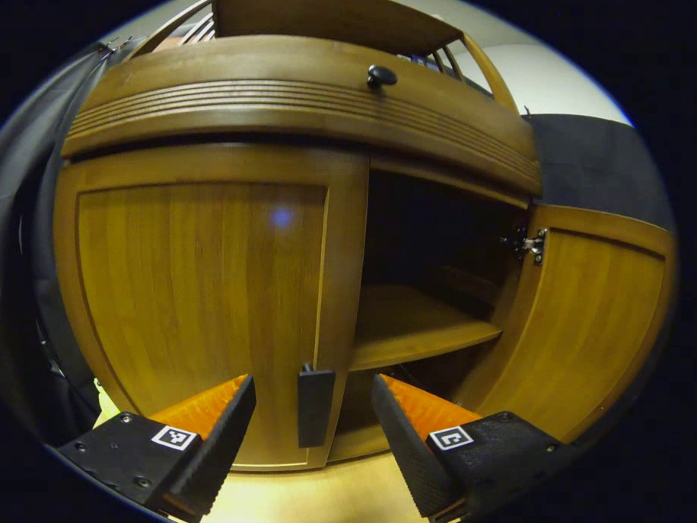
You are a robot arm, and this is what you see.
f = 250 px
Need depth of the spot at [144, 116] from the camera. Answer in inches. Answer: 3.8 in.
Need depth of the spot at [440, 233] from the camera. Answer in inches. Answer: 17.8 in.
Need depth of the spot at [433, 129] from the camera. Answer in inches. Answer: 6.7 in.
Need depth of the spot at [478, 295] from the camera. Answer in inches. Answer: 14.0 in.
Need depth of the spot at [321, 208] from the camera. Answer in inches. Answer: 6.8 in.
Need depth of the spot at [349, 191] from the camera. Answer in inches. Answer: 6.8 in.
